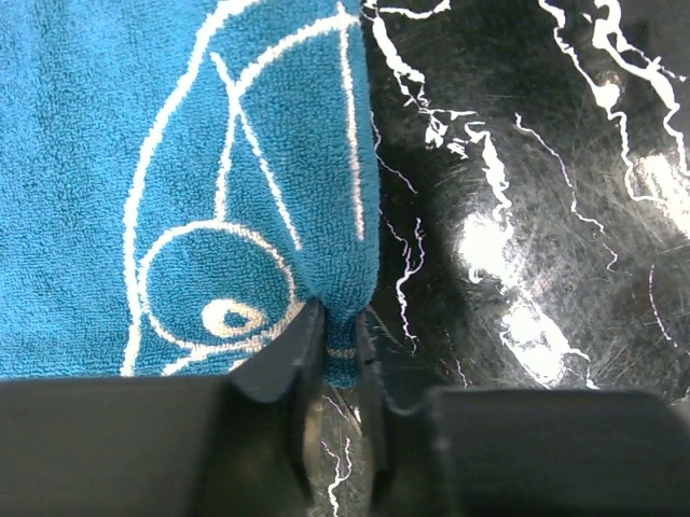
please estimate depth for point (597, 40) 129 mm
What distance separates point (523, 232) from the camera? 141 mm
Need depth of point (160, 106) from the camera. 132 mm
Depth estimate for point (96, 65), please. 134 mm
Roughly how far is point (523, 232) from point (160, 106) in the actual scene? 125 mm
I'm checking: point (179, 28) further than 70 mm from the camera? Write 1 for yes and 0 for no. 1
Need depth of point (120, 232) from the camera. 142 mm
